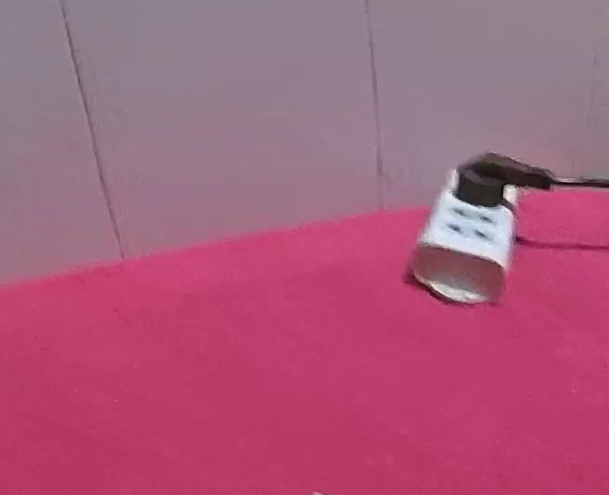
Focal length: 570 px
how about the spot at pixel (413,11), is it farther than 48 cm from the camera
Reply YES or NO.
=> NO
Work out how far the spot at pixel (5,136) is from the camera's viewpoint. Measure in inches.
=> 13.0 in
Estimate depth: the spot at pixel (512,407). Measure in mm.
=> 250 mm
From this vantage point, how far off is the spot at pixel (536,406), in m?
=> 0.250 m
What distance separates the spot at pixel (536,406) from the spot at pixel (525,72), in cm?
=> 27.7 cm
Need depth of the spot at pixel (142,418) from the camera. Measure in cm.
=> 24.9 cm
